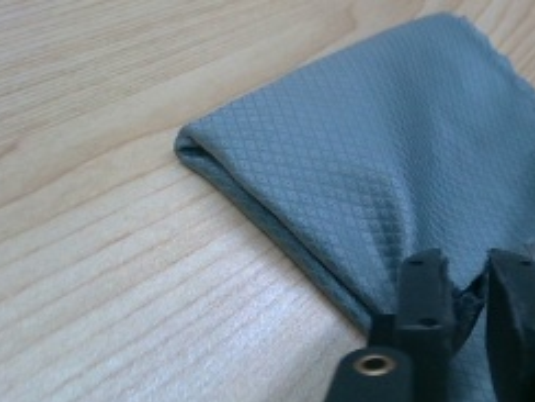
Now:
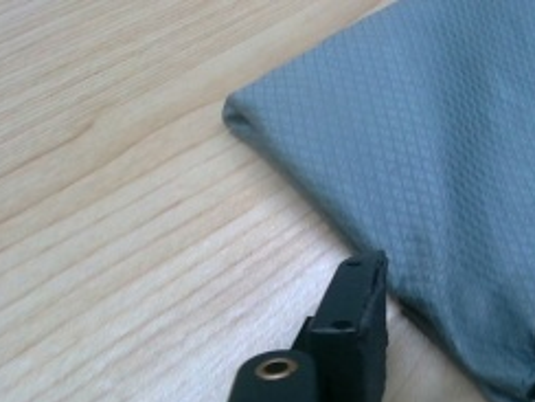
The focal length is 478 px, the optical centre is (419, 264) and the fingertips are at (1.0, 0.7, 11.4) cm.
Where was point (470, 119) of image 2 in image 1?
[418, 150]
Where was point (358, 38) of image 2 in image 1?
[315, 72]
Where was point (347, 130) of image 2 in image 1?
[315, 150]
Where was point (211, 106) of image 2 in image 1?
[158, 135]
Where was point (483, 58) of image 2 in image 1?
[427, 97]
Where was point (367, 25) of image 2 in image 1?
[322, 63]
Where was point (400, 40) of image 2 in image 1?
[355, 73]
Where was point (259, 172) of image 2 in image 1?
[215, 206]
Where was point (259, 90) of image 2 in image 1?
[218, 119]
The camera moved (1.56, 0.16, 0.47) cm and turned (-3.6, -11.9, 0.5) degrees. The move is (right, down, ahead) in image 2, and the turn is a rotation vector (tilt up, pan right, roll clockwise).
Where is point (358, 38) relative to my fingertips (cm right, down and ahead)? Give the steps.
Match in image 1: (315, 72)
Lens distortion: small
With the camera's turn undone = (315, 72) rotated by (3.6, 11.9, -0.5) degrees = (413, 42)
Shift in x = 413 - 358 = 55 px
Pixels from centre = 413 - 419 = -6 px
Depth = (focal length * move right - pixels from centre * move ahead) / shift = (478 * 1.56 - (-6) * 0.47) / 55 = (745.68 - (-2.82)) / 55 = 748.5 / 55 = 13.6 cm
Right of the camera = (x - centre x) * depth / focal length = (358 - 419) * 13.6 / 478 = -1.7 cm
Down from the camera = (y - centre y) * depth / focal length = (38 - 264) * 13.6 / 478 = -6.4 cm
Offset = (right, down, depth) - fingertips = (-1.7, -6.4, 13.6) - (1.0, 0.7, 11.4) = (-2.7, -7.1, 2.2) cm
Would closing now pinch that exact spot? no
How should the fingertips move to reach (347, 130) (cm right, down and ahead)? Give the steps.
Match in image 1: (315, 150)
Lens distortion: small
With the camera's turn undone = (315, 150) rotated by (3.6, 11.9, -0.5) degrees = (414, 121)
Shift in x = 414 - 347 = 67 px
Pixels from centre = 414 - 419 = -5 px
Depth = (focal length * move right - pixels from centre * move ahead) / shift = (478 * 1.56 - (-5) * 0.47) / 67 = (745.68 - (-2.35)) / 67 = 748.03 / 67 = 11.2 cm
Right of the camera = (x - centre x) * depth / focal length = (347 - 419) * 11.2 / 478 = -1.7 cm
Down from the camera = (y - centre y) * depth / focal length = (130 - 264) * 11.2 / 478 = -3.1 cm
Offset = (right, down, depth) - fingertips = (-1.7, -3.1, 11.2) - (1.0, 0.7, 11.4) = (-2.7, -3.8, -0.2) cm
Would closing now pinch that exact spot? no
